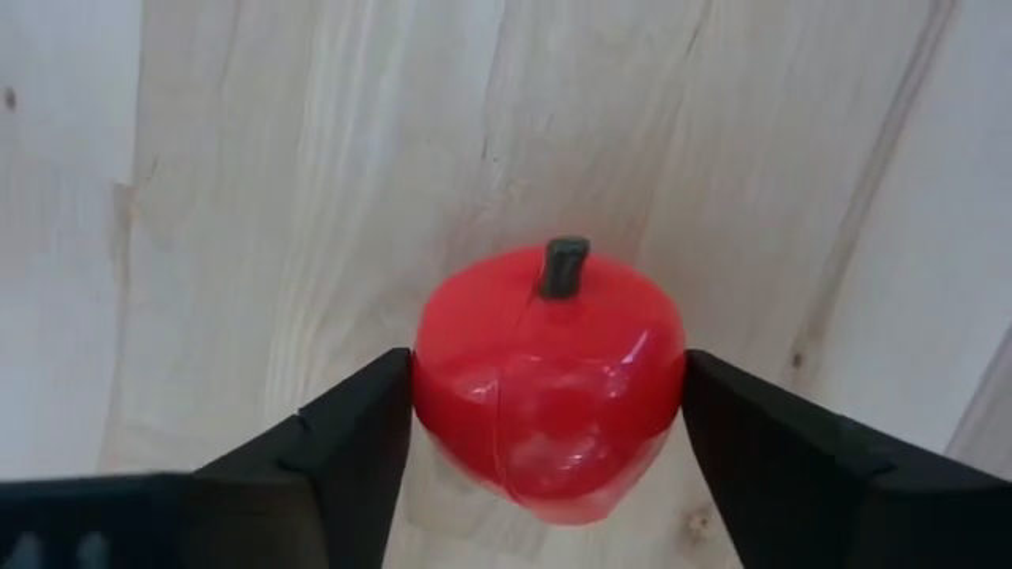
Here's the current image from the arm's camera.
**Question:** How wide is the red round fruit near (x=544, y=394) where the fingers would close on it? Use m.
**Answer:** 0.052 m

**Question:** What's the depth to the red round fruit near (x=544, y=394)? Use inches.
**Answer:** 3.4 in

